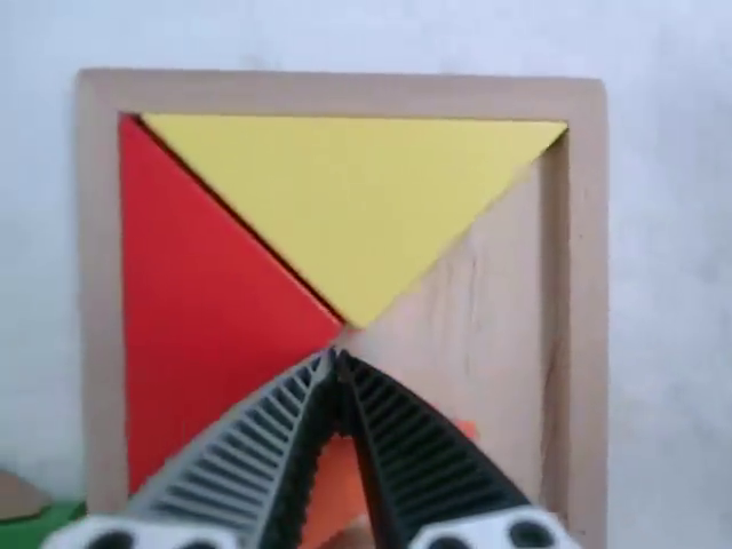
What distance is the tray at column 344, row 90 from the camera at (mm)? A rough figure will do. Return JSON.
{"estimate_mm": 120}
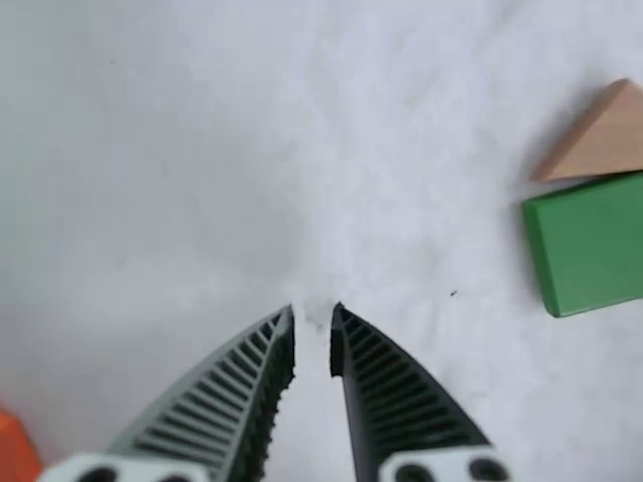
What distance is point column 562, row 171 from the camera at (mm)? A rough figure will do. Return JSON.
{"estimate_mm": 120}
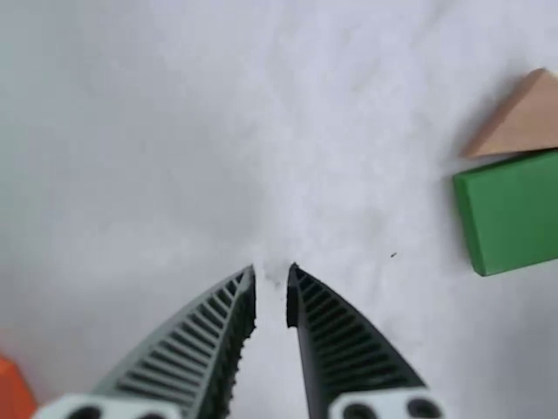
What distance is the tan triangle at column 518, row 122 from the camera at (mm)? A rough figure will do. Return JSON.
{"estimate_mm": 117}
